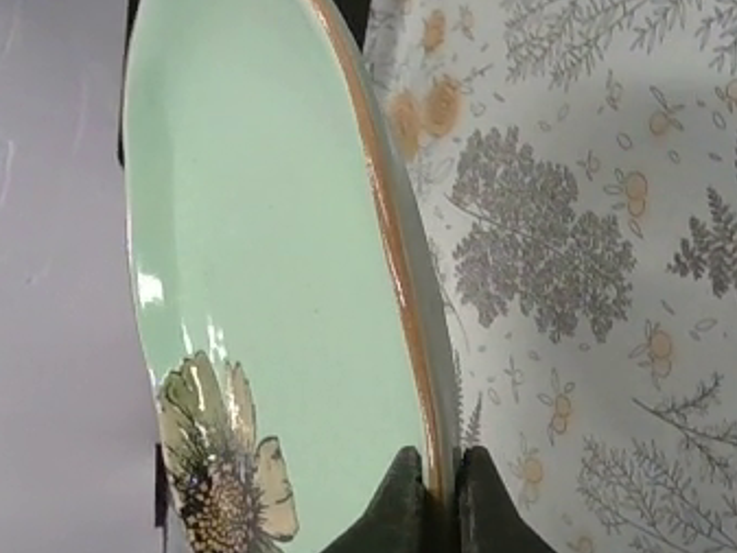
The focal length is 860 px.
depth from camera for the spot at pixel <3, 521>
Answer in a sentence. The distance between the camera and the spot at pixel <3, 521> comes out to 32.8 in.
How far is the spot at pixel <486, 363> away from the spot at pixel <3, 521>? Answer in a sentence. Taking depth into account, the spot at pixel <486, 363> and the spot at pixel <3, 521> are 24.6 in apart.
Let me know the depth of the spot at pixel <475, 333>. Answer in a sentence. The z-distance from the camera to the spot at pixel <475, 333> is 15.9 in.
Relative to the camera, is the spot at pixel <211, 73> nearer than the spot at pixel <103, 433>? yes
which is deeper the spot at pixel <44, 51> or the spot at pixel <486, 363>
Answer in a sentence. Of the spot at pixel <44, 51> and the spot at pixel <486, 363>, the one farther from the camera is the spot at pixel <44, 51>.
